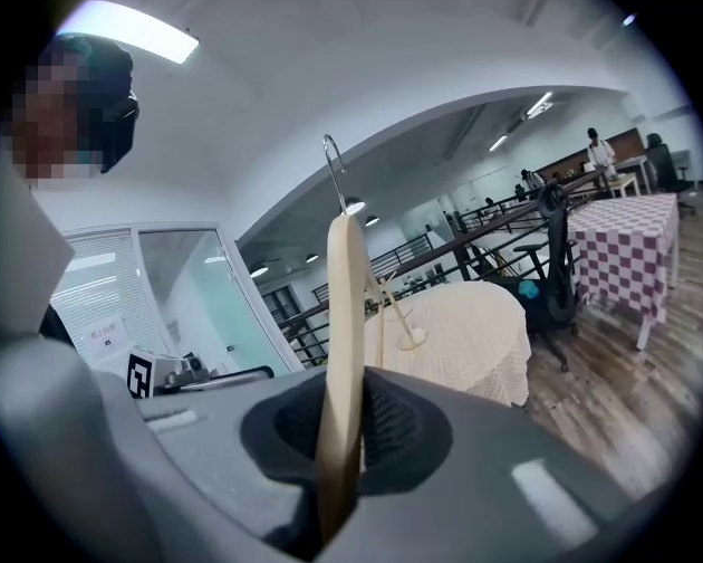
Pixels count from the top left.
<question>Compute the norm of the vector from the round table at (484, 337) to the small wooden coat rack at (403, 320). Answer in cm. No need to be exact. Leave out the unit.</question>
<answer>37</answer>
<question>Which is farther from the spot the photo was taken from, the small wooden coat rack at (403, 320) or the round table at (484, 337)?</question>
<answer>small wooden coat rack</answer>
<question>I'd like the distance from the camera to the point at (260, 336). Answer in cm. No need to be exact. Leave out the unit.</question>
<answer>182</answer>
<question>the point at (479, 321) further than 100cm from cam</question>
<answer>No.</answer>
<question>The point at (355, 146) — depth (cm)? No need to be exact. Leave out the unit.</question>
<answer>135</answer>
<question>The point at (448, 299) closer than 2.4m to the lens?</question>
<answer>Yes.</answer>
